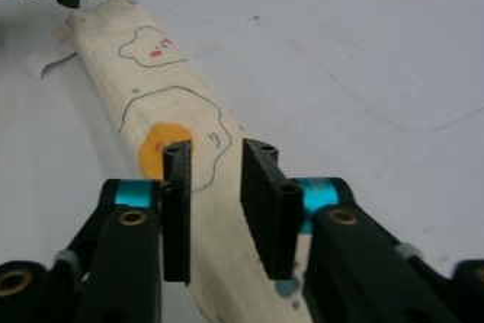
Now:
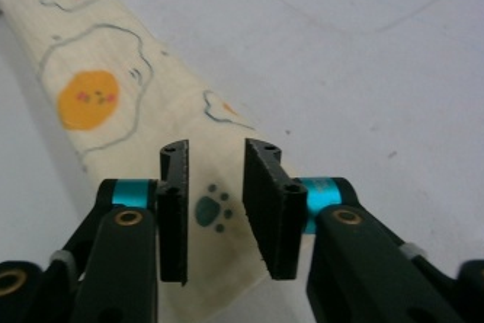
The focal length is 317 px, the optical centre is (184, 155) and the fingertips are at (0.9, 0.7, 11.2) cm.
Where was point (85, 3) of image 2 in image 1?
[162, 64]
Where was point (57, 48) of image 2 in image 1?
[135, 100]
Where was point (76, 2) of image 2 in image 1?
[153, 60]
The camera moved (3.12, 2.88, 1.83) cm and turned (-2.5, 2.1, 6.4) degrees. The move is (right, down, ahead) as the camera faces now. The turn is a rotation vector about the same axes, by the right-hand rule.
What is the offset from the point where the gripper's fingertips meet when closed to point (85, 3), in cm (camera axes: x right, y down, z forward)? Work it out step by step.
Same point in image 1: (162, 64)
Lens distortion: small
With the camera's turn undone = (162, 64) rotated by (2.5, -2.1, -6.4) degrees = (139, 52)
Parallax in x = 139 - 85 = 54 px
Pixels from centre = 139 - 184 = -45 px
Depth = (focal length * move right - pixels from centre * move ahead) / parallax = (317 * 3.12 - (-45) * 1.83) / 54 = (989.04 - (-82.35)) / 54 = 1071.39 / 54 = 19.8 cm
Right of the camera = (x - centre x) * depth / focal length = (85 - 184) * 19.8 / 317 = -6.2 cm
Down from the camera = (y - centre y) * depth / focal length = (3 - 155) * 19.8 / 317 = -9.5 cm
Offset = (right, down, depth) - fingertips = (-6.2, -9.5, 19.8) - (0.9, 0.7, 11.2) = (-7.1, -10.2, 8.6) cm
Between the fingers? no
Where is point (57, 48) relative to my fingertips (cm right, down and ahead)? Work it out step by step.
Same point in image 1: (135, 100)
Lens distortion: small
With the camera's turn undone = (135, 100) rotated by (2.5, -2.1, -6.4) degrees = (116, 92)
Parallax in x = 116 - 57 = 59 px
Pixels from centre = 116 - 184 = -68 px
Depth = (focal length * move right - pixels from centre * move ahead) / parallax = (317 * 3.12 - (-68) * 1.83) / 59 = (989.04 - (-124.44)) / 59 = 1113.48 / 59 = 18.9 cm
Right of the camera = (x - centre x) * depth / focal length = (57 - 184) * 18.9 / 317 = -7.6 cm
Down from the camera = (y - centre y) * depth / focal length = (48 - 155) * 18.9 / 317 = -6.4 cm
Offset = (right, down, depth) - fingertips = (-7.6, -6.4, 18.9) - (0.9, 0.7, 11.2) = (-8.5, -7.1, 7.7) cm
Between the fingers? no
